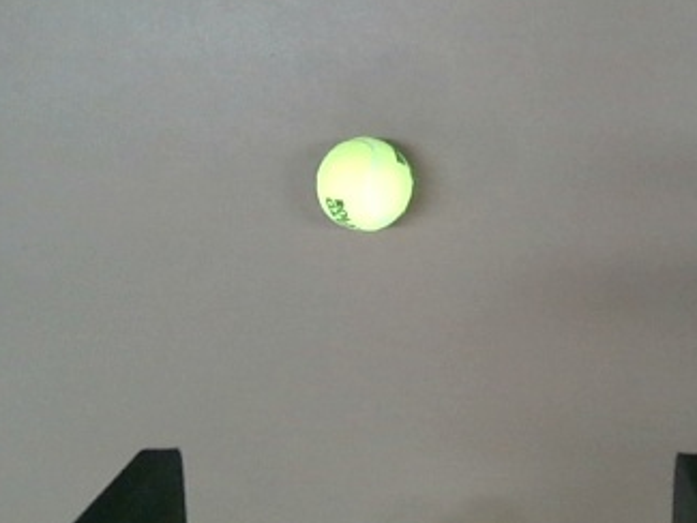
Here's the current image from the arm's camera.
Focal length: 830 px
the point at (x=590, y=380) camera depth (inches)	25.4
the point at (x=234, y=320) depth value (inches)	26.9
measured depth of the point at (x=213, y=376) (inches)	27.5
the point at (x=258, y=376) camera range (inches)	27.2
